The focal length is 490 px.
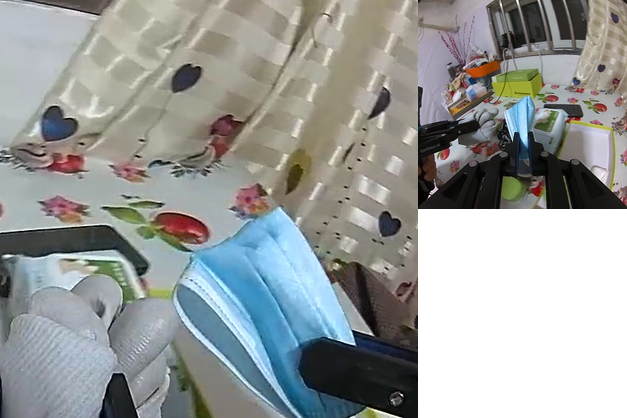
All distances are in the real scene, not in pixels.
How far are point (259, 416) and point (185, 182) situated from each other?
16.32 inches

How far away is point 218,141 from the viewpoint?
699mm

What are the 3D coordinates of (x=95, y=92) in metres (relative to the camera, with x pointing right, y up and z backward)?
(-0.132, 0.143, -0.577)

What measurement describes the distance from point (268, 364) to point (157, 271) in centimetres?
31.4

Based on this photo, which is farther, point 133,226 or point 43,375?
point 133,226

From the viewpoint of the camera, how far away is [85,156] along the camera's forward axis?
0.639 m

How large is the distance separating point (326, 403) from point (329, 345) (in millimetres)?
24

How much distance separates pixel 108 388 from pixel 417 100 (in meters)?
0.832

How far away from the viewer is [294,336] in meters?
0.170

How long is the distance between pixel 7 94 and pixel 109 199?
18.3cm

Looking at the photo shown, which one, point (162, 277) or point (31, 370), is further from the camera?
point (162, 277)

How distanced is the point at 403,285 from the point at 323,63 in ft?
1.635

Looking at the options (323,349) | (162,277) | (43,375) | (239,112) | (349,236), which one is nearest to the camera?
(43,375)

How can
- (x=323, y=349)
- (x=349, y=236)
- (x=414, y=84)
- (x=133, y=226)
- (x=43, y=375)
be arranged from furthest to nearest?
1. (x=349, y=236)
2. (x=414, y=84)
3. (x=133, y=226)
4. (x=323, y=349)
5. (x=43, y=375)

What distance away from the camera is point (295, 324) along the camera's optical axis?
170 mm

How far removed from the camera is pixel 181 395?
26.8 centimetres

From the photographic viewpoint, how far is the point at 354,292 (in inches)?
31.45

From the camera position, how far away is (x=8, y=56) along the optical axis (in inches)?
21.00

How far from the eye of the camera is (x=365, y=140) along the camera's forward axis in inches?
33.53

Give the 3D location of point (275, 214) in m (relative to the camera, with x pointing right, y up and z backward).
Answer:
(0.025, -0.002, -0.183)

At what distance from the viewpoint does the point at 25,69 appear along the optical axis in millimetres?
550

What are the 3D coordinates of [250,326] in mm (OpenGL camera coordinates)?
(16, -41, -173)

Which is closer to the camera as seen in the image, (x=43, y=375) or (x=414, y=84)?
(x=43, y=375)
